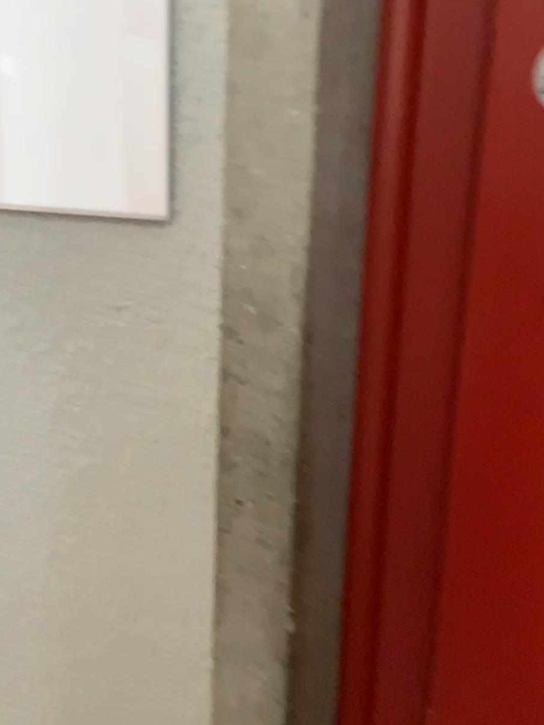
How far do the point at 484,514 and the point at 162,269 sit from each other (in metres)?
0.31

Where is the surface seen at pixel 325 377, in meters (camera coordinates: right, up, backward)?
(0.04, -0.01, -0.72)

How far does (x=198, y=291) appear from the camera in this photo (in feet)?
2.35

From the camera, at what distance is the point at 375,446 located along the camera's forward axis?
2.56 feet

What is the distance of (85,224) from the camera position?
0.74m

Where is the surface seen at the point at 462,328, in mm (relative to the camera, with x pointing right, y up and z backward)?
(144, 26, -737)

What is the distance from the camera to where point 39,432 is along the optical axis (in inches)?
31.6

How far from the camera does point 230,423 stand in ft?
2.36

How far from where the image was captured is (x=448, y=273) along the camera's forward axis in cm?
74

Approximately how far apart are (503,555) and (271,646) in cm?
19

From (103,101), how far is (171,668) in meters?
0.47

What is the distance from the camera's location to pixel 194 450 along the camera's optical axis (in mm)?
749

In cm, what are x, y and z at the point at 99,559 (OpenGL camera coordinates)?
(-15, -17, -82)

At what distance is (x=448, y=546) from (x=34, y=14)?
0.53 metres

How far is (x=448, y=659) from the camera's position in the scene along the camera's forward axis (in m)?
0.80

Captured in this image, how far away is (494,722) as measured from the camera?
80cm

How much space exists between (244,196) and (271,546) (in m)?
0.26

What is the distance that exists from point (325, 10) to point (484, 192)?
0.56ft
